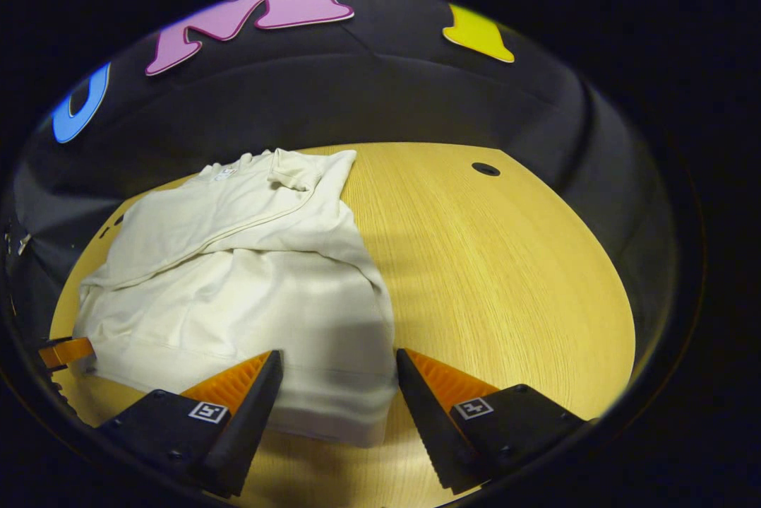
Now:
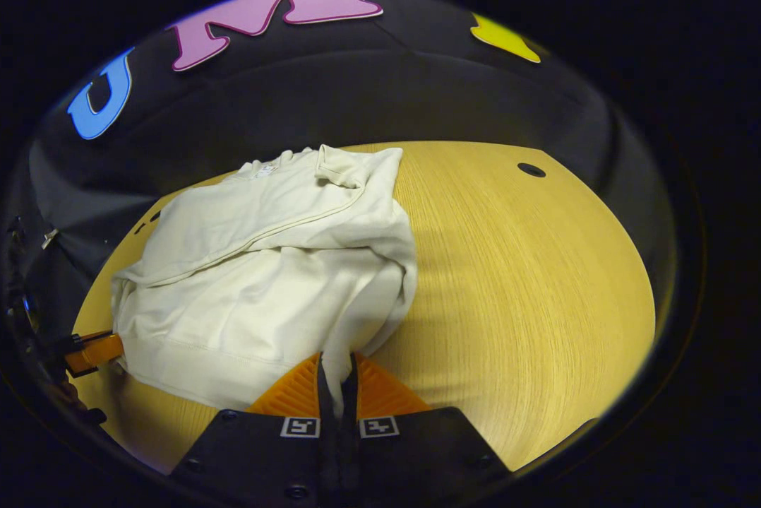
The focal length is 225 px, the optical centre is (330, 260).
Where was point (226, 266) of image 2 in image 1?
[183, 268]
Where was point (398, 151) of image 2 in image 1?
[351, 153]
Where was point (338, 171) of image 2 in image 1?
[290, 174]
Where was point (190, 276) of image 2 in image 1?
[150, 278]
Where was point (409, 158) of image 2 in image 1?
[364, 160]
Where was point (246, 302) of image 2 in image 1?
[200, 302]
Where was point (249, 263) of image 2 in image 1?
[204, 265]
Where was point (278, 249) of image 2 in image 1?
[231, 250]
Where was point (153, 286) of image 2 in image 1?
[117, 288]
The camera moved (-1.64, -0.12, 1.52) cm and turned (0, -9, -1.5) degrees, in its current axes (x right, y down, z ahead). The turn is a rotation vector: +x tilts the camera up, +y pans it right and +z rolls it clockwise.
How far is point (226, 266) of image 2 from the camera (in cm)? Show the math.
Match in image 1: (183, 268)
Lens distortion: too large to triangulate
Estimated depth ~ 25.0 cm
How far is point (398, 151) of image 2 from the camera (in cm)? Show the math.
Match in image 1: (351, 153)
Lens distortion: too large to triangulate
Estimated depth ~ 31.6 cm
